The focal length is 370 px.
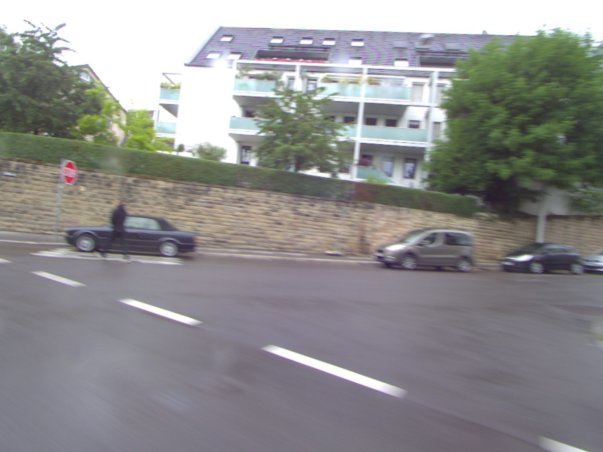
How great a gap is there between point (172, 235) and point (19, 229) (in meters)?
8.10

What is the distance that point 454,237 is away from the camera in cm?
1608

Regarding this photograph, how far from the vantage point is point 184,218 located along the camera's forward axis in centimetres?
1755

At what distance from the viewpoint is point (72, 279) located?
7310mm

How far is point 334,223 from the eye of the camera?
19.7 metres

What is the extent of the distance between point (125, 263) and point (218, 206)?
8115 millimetres

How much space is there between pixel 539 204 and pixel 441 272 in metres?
15.1

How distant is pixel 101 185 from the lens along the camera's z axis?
654 inches

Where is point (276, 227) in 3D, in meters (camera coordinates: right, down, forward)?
(-1.26, 0.06, 18.77)

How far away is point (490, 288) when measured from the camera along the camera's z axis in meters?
11.7

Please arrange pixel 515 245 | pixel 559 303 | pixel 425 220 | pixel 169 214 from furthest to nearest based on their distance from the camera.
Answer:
pixel 515 245
pixel 425 220
pixel 169 214
pixel 559 303

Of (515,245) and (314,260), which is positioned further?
(515,245)

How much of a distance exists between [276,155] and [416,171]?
14749 mm

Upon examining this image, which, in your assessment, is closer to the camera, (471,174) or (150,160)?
(150,160)

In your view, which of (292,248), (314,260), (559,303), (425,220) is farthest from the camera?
(425,220)

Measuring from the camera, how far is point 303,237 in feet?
62.6

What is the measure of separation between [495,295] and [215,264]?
28.1 ft

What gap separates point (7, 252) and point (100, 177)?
292 inches

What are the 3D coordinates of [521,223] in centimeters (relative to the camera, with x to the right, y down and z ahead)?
(1344, -12, 2309)

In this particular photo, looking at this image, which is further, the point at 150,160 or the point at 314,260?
the point at 150,160

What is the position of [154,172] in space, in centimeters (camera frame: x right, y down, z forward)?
(-699, -242, 1754)

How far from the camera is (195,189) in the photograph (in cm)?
1779

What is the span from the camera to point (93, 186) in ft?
54.2
